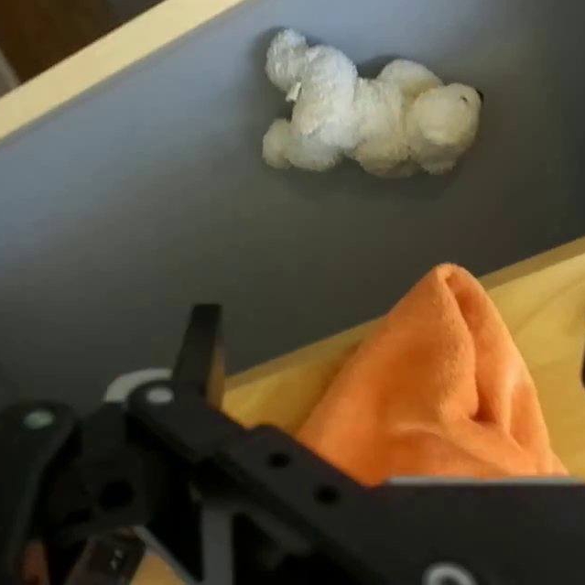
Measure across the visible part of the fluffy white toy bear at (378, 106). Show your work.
True size ~ 16.4 cm
Edges: (288, 99), (479, 115)
Apparent size = sqrt((479 - 288)**2 + (115 - 99)**2) = 192 px
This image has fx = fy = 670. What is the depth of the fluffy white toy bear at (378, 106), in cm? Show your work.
Distance = focal length * true size / apparent size = 670 * 16.4 / 192 = 57.2 cm
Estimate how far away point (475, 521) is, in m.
0.088
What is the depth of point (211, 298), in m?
0.731
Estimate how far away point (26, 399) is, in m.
0.826
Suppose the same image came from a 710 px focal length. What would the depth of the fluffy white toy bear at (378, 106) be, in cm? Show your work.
Distance = focal length * true size / apparent size = 710 * 16.4 / 192 = 60.6 cm
